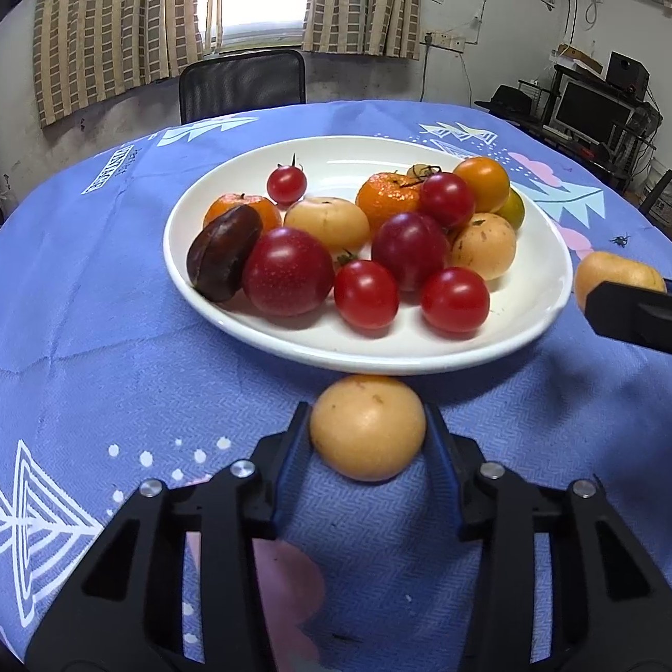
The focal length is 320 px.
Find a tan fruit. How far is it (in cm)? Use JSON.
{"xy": [367, 428], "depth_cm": 9.8}
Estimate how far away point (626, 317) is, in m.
0.076
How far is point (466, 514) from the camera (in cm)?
6.6
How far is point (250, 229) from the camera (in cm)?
12.2
